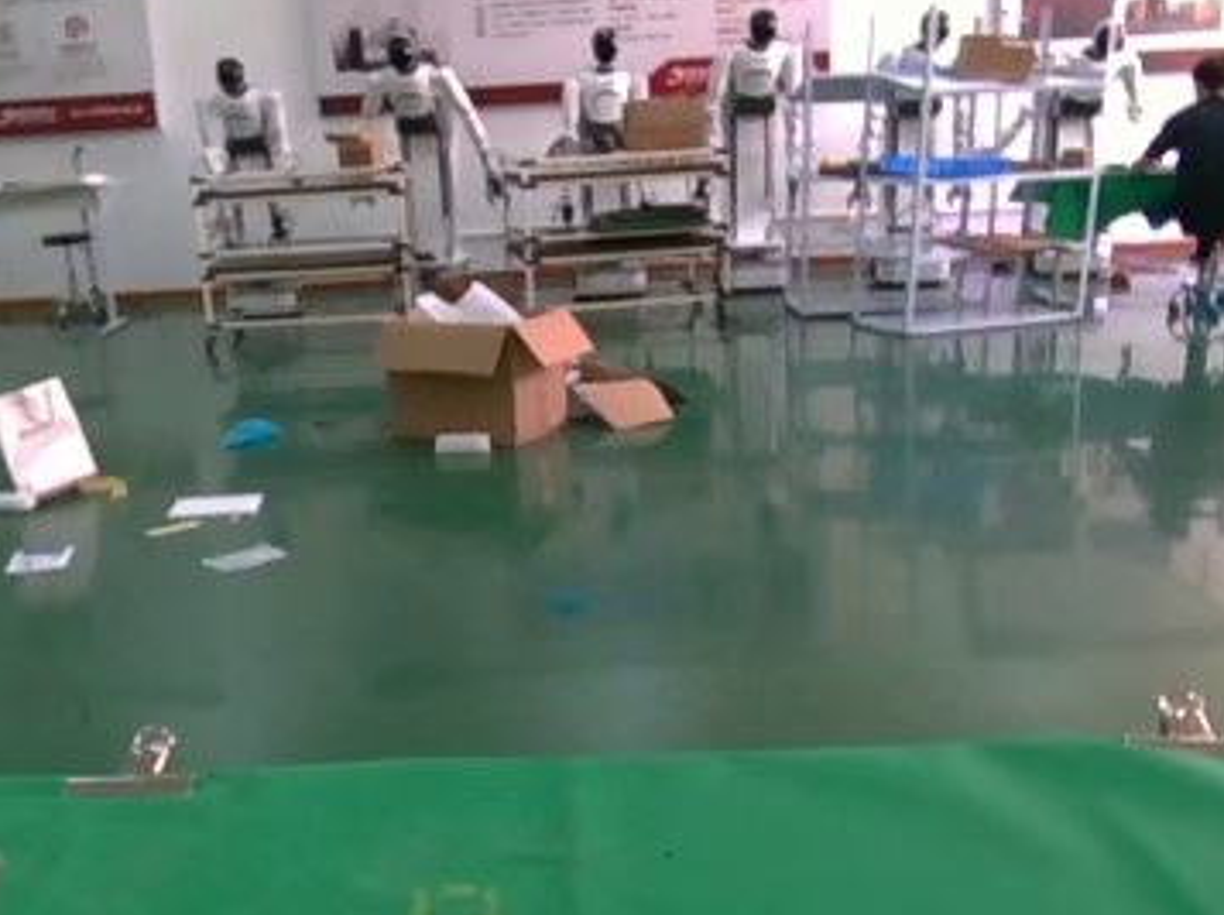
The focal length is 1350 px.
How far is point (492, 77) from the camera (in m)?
6.765
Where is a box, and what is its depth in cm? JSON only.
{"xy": [457, 378], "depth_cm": 421.0}
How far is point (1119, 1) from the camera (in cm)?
648.5
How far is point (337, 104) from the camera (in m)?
6.714
